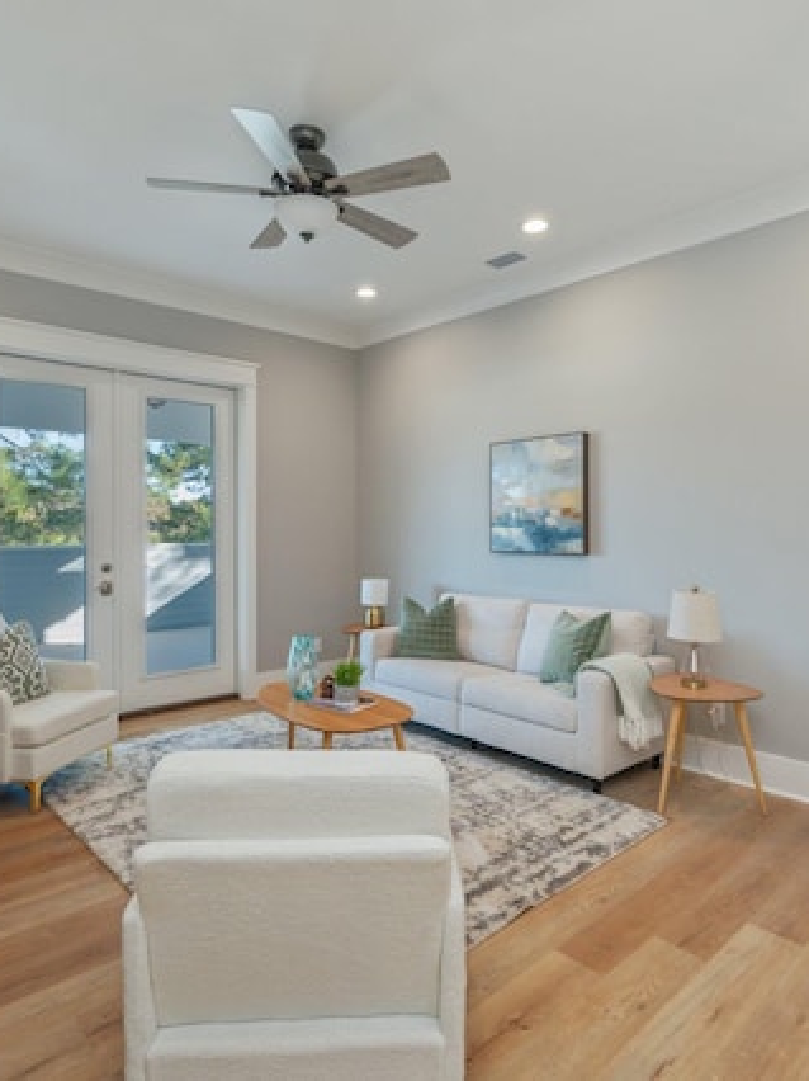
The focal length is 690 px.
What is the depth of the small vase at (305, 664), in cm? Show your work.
Edge pixels: (303, 634), (303, 701)
True span ≈ 33.3 cm
Span in the image = 701 − 634 = 67 px
Distance from the camera = focal length × true span ÷ span in the image = 690 × 33.3 ÷ 67 = 342.9 cm
